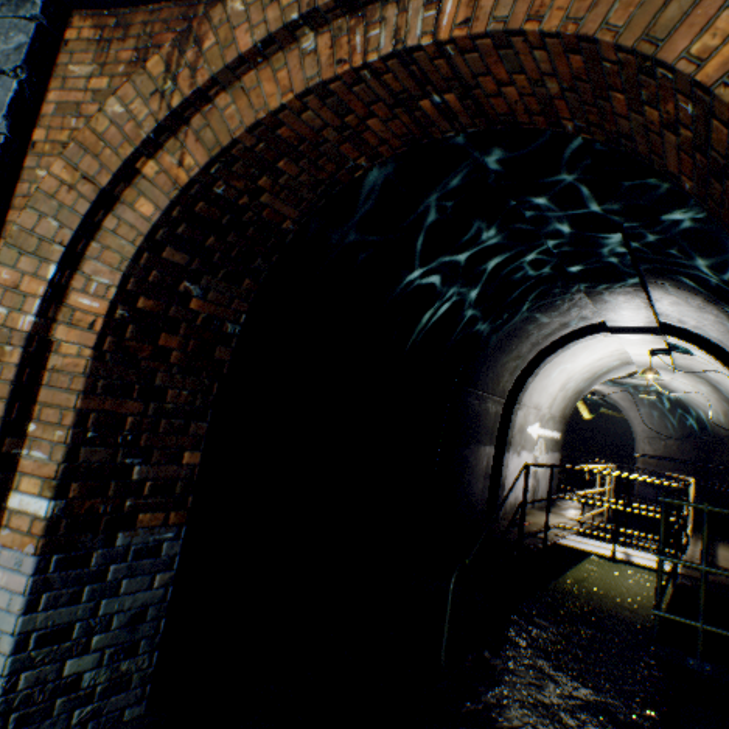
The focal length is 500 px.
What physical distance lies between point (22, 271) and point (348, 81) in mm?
2064

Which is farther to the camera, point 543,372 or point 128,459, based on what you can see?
point 543,372

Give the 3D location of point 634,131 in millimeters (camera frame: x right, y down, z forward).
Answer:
(1150, -987, 1929)

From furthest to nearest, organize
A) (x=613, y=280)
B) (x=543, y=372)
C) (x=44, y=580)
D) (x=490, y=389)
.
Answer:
(x=543, y=372), (x=490, y=389), (x=613, y=280), (x=44, y=580)

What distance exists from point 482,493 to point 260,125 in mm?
7883

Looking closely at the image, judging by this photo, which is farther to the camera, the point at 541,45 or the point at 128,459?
the point at 128,459

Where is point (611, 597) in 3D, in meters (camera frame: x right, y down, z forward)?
(4.53, 4.19, 8.91)

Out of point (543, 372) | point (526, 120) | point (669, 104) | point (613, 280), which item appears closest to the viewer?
point (669, 104)

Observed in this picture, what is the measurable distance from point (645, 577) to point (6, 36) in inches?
516

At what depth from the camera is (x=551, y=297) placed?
7.25 meters

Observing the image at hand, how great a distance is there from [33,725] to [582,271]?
20.4 feet

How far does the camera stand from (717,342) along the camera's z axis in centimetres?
734

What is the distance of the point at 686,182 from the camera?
1913 millimetres

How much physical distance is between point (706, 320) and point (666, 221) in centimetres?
302

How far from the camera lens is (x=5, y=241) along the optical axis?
3.20 meters

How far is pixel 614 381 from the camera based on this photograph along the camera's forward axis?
15.0 m

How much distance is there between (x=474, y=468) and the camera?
873 centimetres

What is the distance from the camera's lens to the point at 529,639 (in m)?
6.62

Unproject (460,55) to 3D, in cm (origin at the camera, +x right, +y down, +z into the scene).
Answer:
(44, -140, 212)

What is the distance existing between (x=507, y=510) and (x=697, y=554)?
3450 millimetres

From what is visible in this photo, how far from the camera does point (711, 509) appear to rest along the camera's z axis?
163 inches

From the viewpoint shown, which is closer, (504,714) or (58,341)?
(58,341)

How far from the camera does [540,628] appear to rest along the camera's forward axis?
704cm
